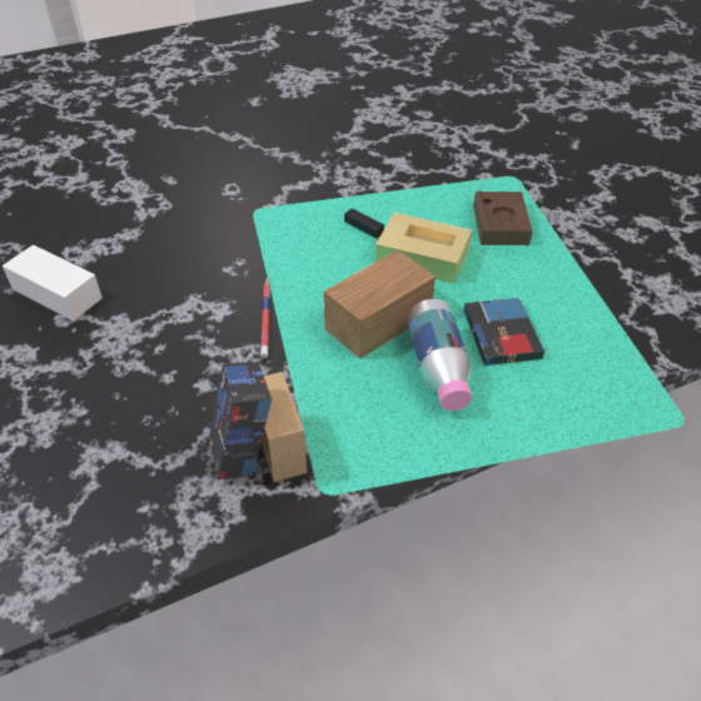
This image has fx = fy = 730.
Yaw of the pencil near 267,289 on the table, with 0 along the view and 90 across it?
3°

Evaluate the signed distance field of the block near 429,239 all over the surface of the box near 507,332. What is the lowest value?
0.046 m

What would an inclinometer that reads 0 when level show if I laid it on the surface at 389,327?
90°

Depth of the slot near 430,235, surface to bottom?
0.011 m

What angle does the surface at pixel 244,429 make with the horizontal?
90°

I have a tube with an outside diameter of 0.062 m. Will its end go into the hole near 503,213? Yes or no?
No

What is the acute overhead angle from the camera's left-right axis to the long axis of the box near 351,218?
41°

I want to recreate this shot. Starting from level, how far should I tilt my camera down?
46°

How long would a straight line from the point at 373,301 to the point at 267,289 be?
0.145 m

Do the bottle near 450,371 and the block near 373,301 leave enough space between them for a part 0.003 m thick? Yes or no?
Yes

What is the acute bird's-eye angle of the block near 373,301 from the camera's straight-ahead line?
49°

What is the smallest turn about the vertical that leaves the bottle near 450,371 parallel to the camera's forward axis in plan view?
9°

